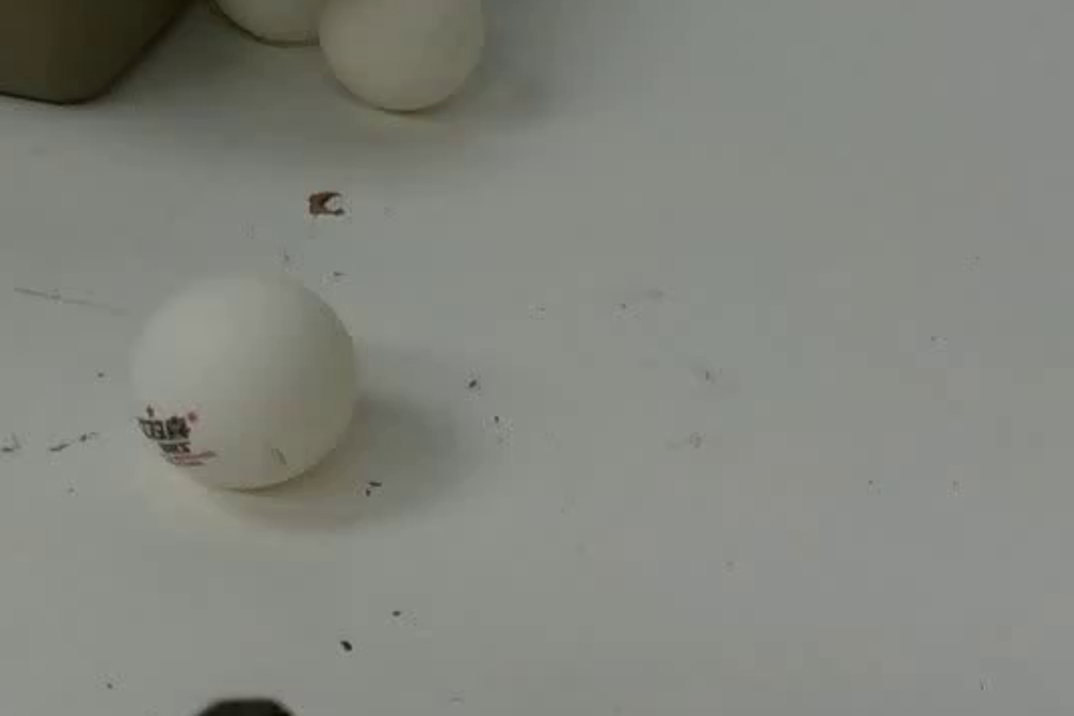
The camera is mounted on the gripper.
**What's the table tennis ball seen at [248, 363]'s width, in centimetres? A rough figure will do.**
4

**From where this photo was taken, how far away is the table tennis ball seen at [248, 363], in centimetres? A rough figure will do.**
33

